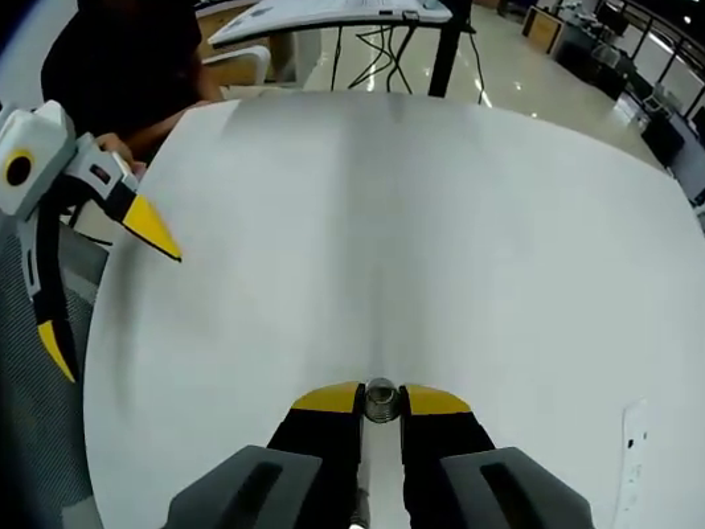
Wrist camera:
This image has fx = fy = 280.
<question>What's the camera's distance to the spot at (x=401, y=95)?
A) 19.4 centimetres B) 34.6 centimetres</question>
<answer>B</answer>
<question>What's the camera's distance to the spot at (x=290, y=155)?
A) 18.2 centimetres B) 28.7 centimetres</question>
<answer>B</answer>
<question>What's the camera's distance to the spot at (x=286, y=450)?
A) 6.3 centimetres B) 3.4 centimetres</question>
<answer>A</answer>
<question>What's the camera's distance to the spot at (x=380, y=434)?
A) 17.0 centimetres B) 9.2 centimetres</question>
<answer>A</answer>
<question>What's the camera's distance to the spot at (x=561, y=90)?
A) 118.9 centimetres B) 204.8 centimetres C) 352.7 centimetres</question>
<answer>B</answer>
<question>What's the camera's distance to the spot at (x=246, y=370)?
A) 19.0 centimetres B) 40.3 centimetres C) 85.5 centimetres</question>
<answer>A</answer>
